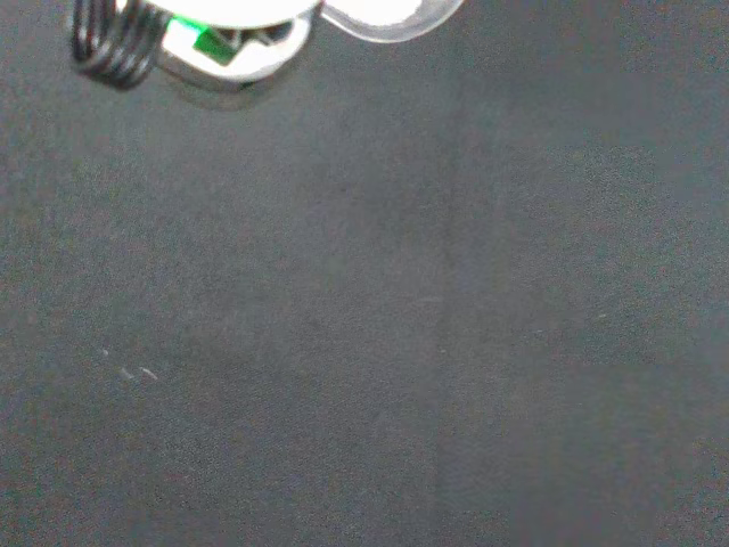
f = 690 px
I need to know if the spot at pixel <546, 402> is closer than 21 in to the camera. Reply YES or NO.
YES
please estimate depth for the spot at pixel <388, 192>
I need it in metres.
That's 0.282 m.
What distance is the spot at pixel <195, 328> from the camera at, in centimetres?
It's about 22.8 cm away.
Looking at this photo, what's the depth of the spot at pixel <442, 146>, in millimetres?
It's 303 mm away.
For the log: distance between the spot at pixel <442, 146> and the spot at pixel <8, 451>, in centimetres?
About 20.1 cm, straight-line.
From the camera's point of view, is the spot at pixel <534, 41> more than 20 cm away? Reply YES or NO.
YES
